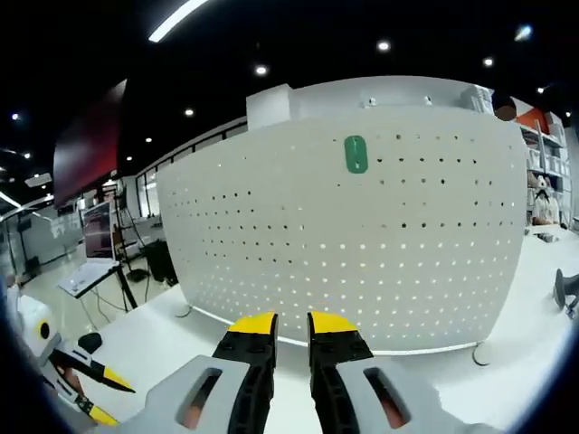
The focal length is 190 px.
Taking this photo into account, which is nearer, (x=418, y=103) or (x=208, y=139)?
(x=418, y=103)

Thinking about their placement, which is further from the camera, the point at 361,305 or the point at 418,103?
the point at 418,103

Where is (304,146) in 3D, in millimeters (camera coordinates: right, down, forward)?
(14, -95, 223)

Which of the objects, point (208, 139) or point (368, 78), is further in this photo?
point (208, 139)

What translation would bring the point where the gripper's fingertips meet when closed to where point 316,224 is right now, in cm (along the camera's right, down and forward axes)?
(1.9, -5.4, 11.5)

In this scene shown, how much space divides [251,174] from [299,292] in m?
0.189

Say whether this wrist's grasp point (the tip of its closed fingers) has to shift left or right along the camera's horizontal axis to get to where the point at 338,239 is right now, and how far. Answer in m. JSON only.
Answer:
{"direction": "right", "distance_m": 0.047}

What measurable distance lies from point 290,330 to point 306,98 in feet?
9.718

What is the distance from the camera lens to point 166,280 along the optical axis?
2.091 metres

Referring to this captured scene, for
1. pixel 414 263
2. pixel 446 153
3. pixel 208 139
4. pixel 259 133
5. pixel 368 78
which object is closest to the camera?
pixel 446 153

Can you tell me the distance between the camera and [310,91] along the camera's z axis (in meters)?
2.364

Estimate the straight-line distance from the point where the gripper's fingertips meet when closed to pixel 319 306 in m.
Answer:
0.164

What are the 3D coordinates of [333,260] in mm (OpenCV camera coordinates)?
(54, 49, 245)

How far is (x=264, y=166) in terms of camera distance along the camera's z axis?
25.1 cm

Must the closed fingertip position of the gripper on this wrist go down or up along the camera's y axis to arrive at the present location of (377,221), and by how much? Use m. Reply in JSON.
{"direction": "up", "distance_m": 0.057}

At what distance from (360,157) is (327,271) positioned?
0.153 m

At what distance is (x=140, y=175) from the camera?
15.530 feet

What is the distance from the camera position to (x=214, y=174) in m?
0.290

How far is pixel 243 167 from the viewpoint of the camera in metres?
0.264

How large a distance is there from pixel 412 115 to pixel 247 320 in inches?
9.70

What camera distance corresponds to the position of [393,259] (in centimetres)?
21.2

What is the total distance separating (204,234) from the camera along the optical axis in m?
0.335

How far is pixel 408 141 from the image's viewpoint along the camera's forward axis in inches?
6.78

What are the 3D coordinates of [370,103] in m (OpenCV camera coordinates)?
(0.837, -1.294, 1.639)

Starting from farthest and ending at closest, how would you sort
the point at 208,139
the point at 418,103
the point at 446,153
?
the point at 208,139 → the point at 418,103 → the point at 446,153

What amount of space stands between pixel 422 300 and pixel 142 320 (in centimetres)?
63.7

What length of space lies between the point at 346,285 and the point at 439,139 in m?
0.223
